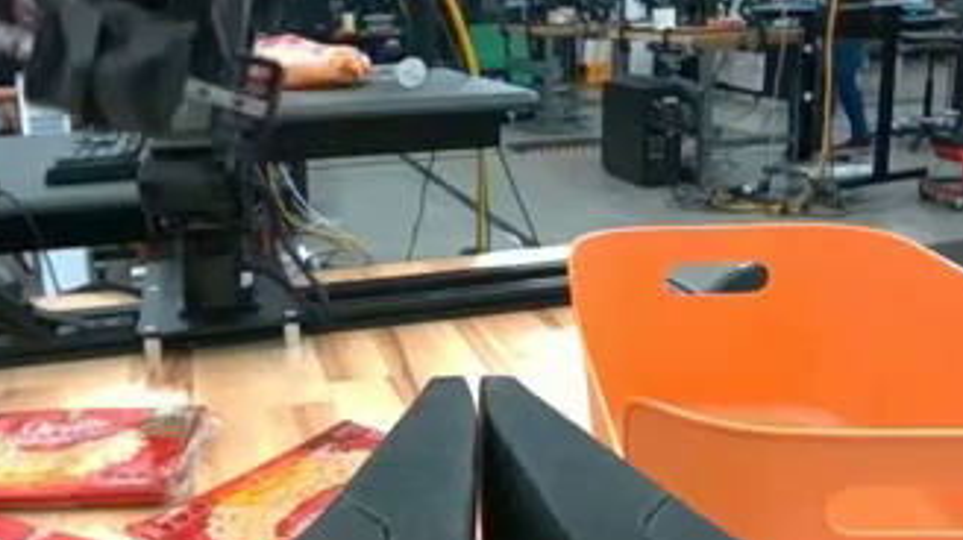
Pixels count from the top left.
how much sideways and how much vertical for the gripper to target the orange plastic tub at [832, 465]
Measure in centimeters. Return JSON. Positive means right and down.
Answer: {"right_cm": 13.1, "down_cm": 11.7}
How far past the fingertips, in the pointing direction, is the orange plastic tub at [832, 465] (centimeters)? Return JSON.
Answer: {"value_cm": 16.6}
